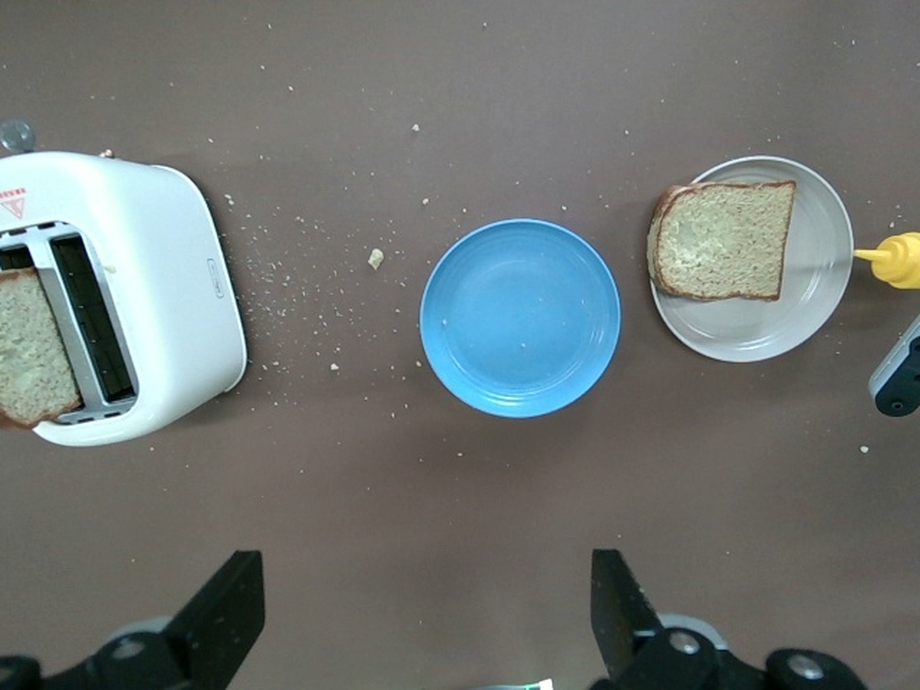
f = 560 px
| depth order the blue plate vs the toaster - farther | blue plate |
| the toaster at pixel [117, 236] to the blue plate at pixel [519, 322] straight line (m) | 0.355 |
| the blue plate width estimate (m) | 0.196 |
